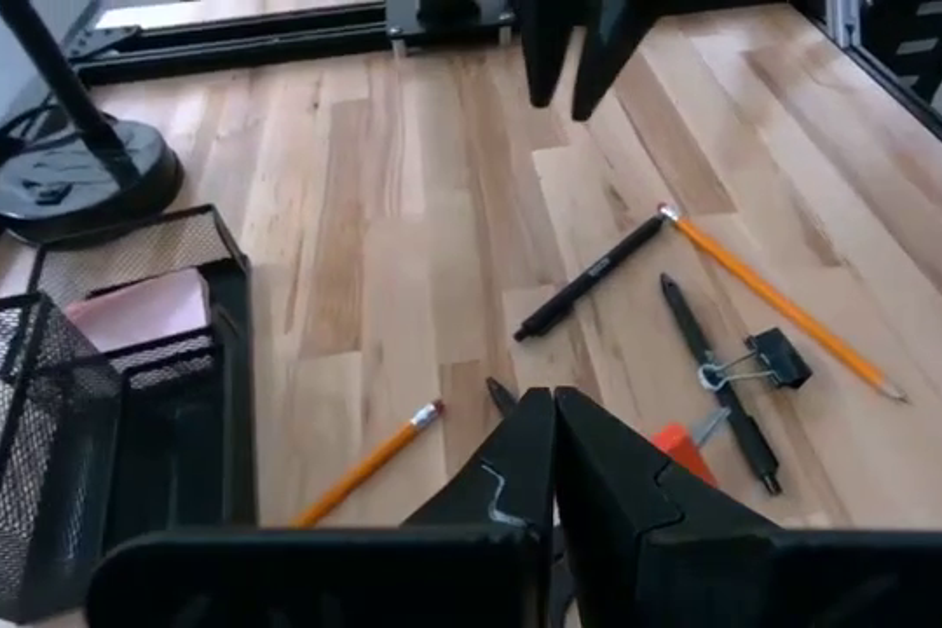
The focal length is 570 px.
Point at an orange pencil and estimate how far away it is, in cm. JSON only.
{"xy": [862, 367], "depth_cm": 30.8}
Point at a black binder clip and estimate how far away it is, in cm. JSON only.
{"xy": [784, 372], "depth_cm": 29.8}
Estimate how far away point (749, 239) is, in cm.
37.8
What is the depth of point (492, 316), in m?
0.35
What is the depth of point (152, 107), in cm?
52.3
